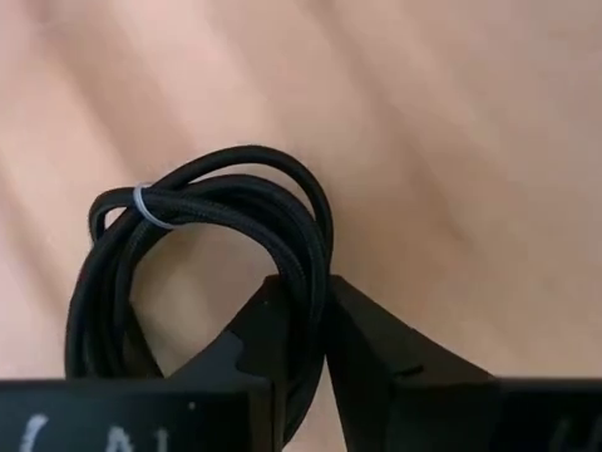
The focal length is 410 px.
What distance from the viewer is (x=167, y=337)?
0.122 m

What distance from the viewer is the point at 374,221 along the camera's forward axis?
0.112 m

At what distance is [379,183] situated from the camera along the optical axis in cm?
11.1

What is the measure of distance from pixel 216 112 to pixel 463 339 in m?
0.092

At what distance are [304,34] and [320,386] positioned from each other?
0.098 m

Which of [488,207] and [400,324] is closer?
[400,324]

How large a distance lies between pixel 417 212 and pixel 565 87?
0.045 m

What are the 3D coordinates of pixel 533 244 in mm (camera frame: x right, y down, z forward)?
(58, 5, 106)

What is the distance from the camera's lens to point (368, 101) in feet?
0.360

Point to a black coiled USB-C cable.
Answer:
[205,251]

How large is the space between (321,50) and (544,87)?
0.184ft

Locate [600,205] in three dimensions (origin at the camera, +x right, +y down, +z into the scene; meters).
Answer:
(0.072, -0.005, 0.104)

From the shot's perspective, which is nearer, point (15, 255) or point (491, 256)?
point (491, 256)

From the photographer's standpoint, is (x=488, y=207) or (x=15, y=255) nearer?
(x=488, y=207)

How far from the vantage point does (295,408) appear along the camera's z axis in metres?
0.096

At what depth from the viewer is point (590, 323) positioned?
0.346 feet

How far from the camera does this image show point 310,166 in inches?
4.46

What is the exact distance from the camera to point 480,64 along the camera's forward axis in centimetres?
10.5
